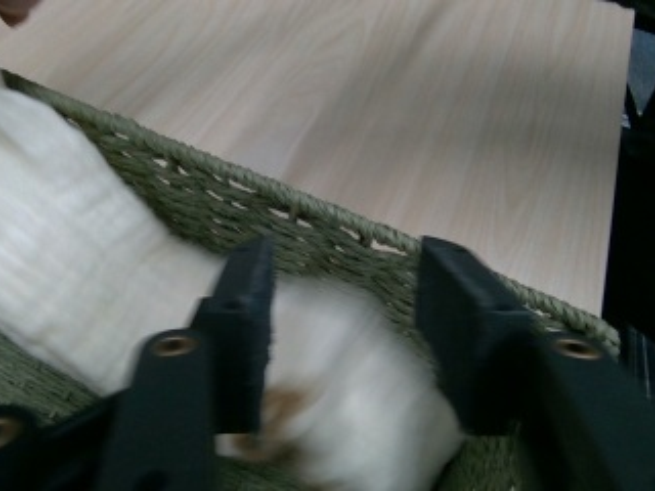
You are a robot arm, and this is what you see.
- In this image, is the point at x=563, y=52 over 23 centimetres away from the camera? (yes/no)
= yes
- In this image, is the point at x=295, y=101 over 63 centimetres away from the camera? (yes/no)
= no
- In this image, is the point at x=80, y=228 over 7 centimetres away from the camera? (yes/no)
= yes
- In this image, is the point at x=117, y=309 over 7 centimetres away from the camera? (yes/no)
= yes
